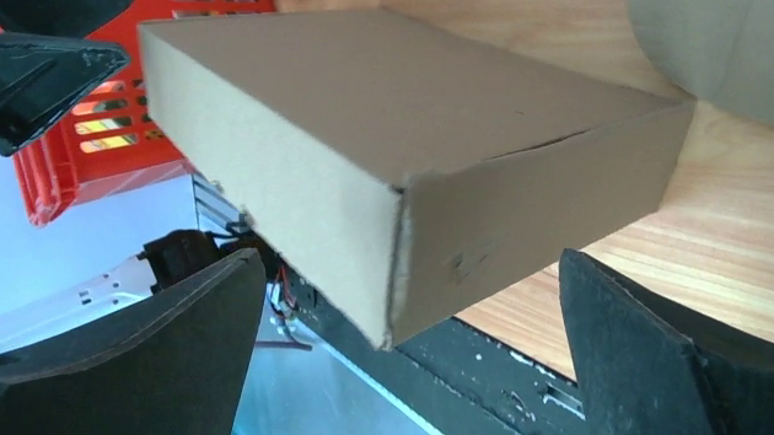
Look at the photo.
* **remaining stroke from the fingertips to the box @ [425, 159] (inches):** 1.4
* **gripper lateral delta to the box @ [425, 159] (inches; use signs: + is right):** 0.4
